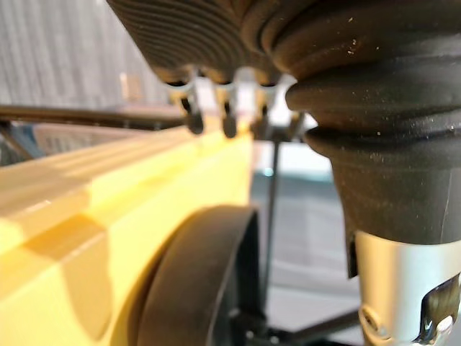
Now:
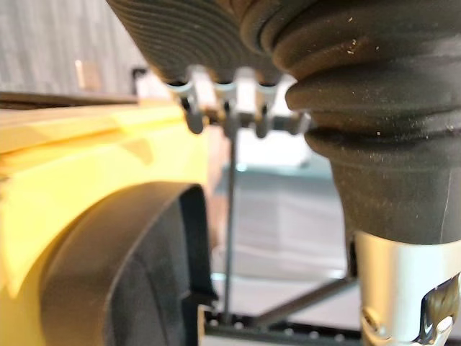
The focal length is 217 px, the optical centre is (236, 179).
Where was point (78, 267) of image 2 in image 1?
[178, 305]
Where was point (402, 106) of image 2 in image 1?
on the gripper
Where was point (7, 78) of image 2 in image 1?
[62, 91]
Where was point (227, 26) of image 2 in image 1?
on the gripper
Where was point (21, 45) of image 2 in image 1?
[74, 62]
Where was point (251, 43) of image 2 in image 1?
on the gripper
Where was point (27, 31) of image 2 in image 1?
[79, 48]
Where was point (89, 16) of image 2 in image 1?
hidden
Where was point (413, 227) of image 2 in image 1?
on the gripper
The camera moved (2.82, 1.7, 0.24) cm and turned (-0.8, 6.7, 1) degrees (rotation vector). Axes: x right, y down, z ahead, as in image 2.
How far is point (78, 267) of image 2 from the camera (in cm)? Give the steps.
In image 1: (178, 305)
Lens distortion: small
With the camera's turn undone = (178, 305) rotated by (0.8, -6.7, -1) degrees = (153, 307)
Shift in x = 153 - 78 = 75 px
Pixels from centre = 153 - 236 = -83 px
Depth = (focal length * move right - pixels from centre * move ahead) / shift = (217 * 2.82 - (-83) * 0.24) / 75 = (611.94 - (-19.92)) / 75 = 631.86 / 75 = 8.4 cm
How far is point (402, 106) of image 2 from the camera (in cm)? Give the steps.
In image 1: it moves with the camera, so can't triangulate
Estimated depth: about 4.3 cm
